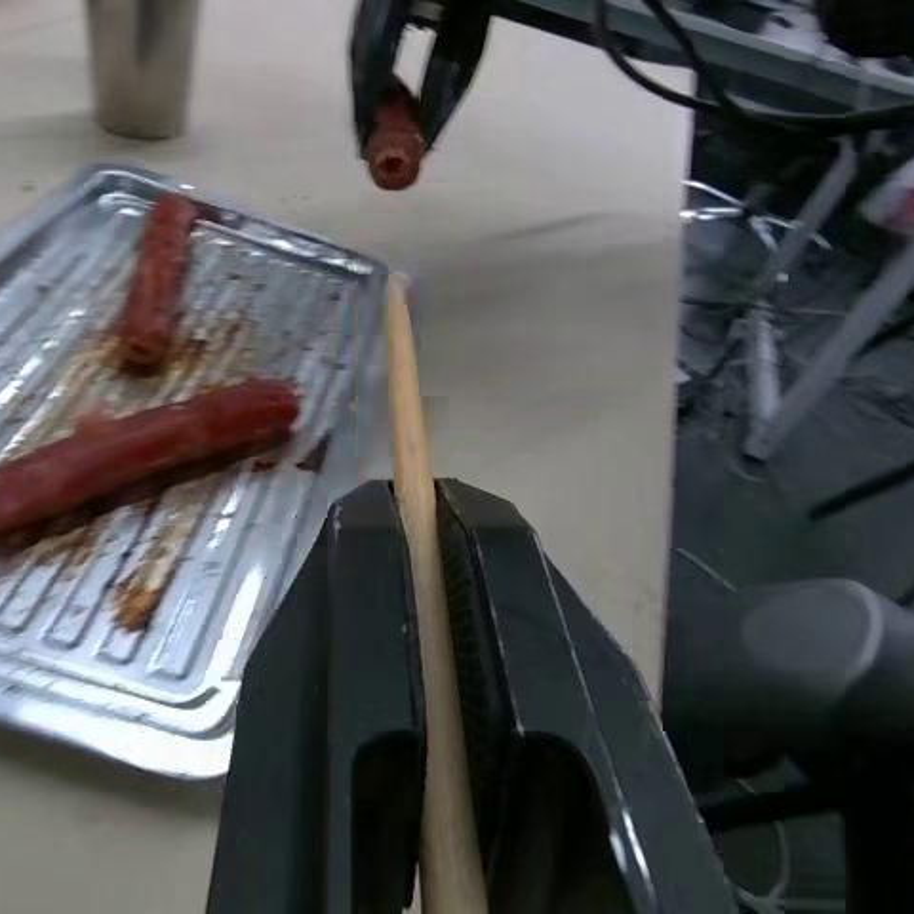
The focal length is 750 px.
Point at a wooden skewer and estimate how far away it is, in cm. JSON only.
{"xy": [454, 884], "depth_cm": 6.2}
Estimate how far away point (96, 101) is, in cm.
37.4
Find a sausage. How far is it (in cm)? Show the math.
Pixel: (111, 452)
Edges: (118, 417), (139, 478)
Size in pixels = √((139 - 118)² + (478 - 417)²) = 65 px
True size ≈ 1.7 cm
Depth = focal length · true size / size in pixels = 750 · 1.7 / 65 = 19.6 cm
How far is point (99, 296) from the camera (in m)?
0.262
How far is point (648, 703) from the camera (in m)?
0.064
